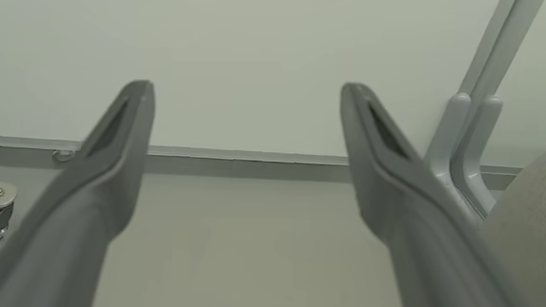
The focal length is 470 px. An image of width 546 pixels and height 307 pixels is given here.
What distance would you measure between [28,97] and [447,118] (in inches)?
26.83

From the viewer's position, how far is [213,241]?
73.2 cm

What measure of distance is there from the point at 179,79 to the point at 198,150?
143 mm

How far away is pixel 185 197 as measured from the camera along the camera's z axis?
2.577 feet

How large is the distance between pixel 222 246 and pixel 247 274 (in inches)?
2.25

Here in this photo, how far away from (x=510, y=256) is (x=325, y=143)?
1.041ft

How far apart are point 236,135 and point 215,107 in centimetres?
6.8

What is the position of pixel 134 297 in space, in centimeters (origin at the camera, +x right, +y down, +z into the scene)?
(-17.9, 18.6, 63.1)

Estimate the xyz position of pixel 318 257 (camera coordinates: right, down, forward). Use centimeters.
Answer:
(6.8, 15.5, 75.8)

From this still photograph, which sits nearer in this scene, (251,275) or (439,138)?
(251,275)

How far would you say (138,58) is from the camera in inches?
25.60

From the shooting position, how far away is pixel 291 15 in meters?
0.657

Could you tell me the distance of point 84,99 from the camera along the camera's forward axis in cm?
67.6

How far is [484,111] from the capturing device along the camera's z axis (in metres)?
0.834

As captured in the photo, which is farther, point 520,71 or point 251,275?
point 520,71

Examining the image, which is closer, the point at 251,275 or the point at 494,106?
the point at 251,275

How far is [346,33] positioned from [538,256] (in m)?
0.370

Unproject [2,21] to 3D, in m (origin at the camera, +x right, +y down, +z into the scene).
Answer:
(-0.358, -0.172, 0.572)

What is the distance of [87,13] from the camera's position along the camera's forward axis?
591 millimetres

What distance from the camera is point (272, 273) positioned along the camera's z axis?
0.715 metres

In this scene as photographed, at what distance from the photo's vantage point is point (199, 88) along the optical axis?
2.310 feet
